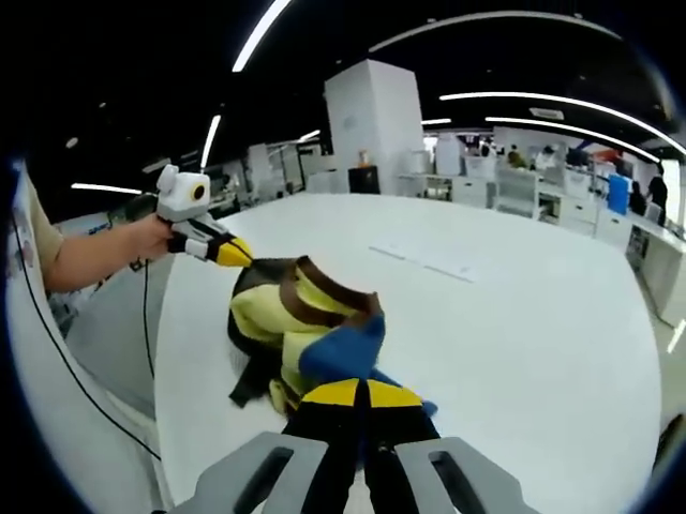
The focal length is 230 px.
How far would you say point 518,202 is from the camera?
5.197 feet

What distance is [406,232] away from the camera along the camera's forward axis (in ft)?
2.113

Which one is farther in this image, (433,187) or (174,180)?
(433,187)

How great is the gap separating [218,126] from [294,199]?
419.3 centimetres

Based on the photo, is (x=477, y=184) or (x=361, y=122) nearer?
(x=477, y=184)

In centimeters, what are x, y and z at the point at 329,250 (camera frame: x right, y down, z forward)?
(-6.6, -6.4, 60.4)

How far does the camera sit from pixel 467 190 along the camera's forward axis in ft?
6.370

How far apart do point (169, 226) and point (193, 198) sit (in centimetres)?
5.3

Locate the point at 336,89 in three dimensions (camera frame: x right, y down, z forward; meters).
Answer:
(-0.282, -2.847, 2.641)

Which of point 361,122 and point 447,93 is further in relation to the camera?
point 447,93

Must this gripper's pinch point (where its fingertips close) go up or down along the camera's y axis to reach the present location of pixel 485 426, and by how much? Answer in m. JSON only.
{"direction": "down", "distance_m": 0.095}

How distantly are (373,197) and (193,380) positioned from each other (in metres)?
1.198

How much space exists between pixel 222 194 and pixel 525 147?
23.854 ft

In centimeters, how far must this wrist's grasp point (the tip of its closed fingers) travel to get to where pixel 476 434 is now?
14.7

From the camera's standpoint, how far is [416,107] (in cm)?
264.2

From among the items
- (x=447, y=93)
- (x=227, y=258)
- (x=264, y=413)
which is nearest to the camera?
(x=264, y=413)

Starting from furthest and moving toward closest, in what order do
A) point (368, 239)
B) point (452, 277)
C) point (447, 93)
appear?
point (447, 93)
point (368, 239)
point (452, 277)

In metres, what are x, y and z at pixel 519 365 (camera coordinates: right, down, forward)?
(0.201, 0.112, 0.207)

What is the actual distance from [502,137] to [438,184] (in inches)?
138.17

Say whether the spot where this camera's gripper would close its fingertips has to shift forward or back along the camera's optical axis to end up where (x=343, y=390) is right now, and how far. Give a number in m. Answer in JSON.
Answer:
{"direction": "back", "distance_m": 0.035}

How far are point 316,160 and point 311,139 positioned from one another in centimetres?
78.5

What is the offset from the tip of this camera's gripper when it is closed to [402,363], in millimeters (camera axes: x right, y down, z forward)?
(47, 53, 128)

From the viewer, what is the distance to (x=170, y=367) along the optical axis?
0.267 m

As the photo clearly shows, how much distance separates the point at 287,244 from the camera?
703mm

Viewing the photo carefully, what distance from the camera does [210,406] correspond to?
0.211 meters

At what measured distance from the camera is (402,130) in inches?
103.83

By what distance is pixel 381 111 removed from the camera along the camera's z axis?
2.390 meters
